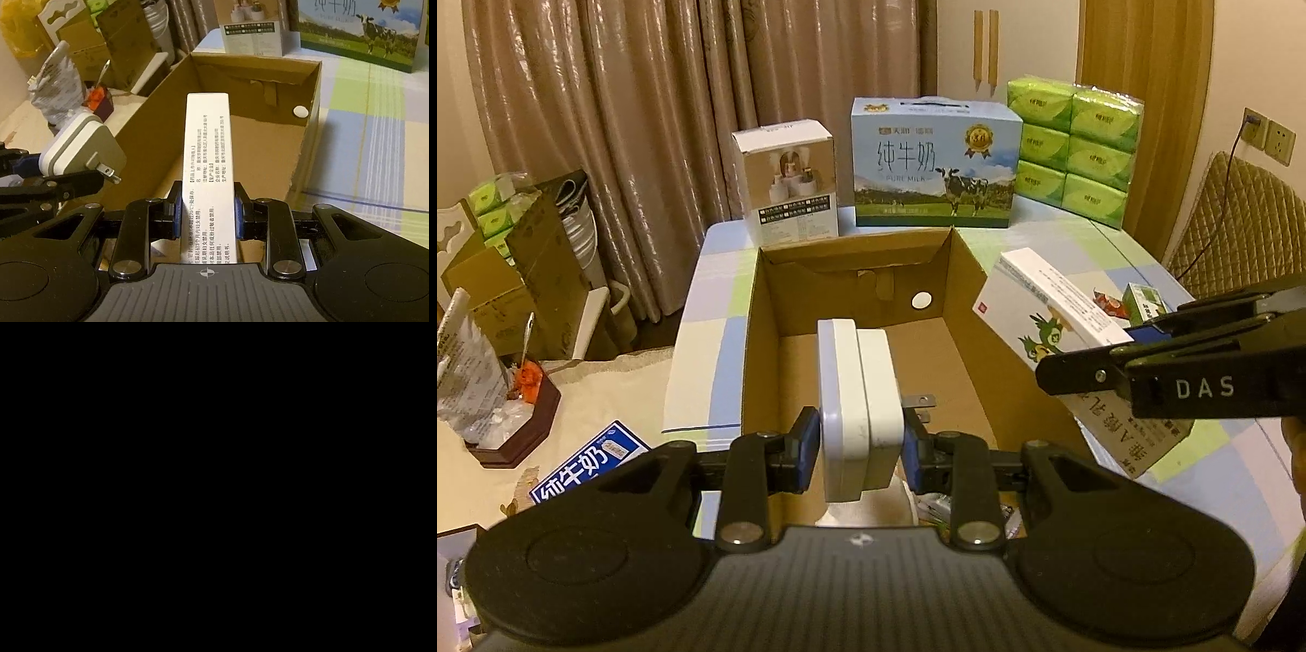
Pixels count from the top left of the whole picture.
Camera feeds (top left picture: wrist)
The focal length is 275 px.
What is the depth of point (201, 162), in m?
0.127
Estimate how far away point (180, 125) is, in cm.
44.9
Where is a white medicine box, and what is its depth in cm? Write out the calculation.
Location: (207, 162)
Opposite edges: (182, 178), (233, 178)
Size in the image = 233 - 182 = 51 px
True size ~ 2.3 cm
Distance = focal length * true size / size in the image = 275 * 2.3 / 51 = 12.4 cm
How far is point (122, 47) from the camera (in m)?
1.195
